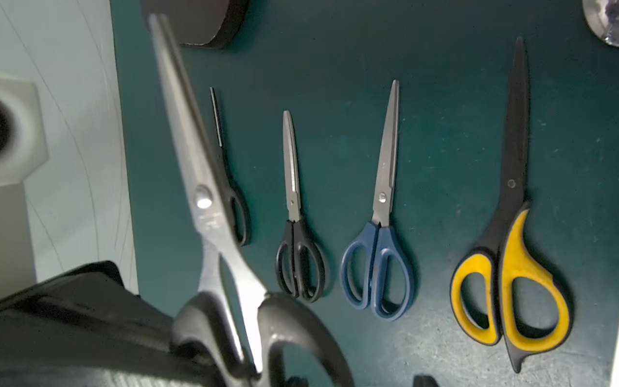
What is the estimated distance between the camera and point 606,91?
0.509 ft

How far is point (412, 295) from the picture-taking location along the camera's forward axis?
0.234 meters

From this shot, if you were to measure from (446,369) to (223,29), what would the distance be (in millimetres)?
357

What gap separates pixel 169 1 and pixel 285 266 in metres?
0.322

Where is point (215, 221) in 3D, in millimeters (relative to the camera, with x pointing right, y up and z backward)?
(-28, -8, -102)

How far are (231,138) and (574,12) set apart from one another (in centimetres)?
32.0

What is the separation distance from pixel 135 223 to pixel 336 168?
0.474 m

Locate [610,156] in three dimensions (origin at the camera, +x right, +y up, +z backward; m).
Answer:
(0.156, 0.018, -0.154)

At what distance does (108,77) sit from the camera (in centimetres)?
63.7

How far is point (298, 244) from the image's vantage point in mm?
306

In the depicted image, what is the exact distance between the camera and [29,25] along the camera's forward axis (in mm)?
574

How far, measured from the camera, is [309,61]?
0.298 metres

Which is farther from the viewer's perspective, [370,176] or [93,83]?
[93,83]

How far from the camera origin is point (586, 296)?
16.1 cm

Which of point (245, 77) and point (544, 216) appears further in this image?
point (245, 77)

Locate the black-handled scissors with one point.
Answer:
[198, 171]

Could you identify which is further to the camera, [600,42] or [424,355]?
[424,355]

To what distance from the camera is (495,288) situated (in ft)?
0.624
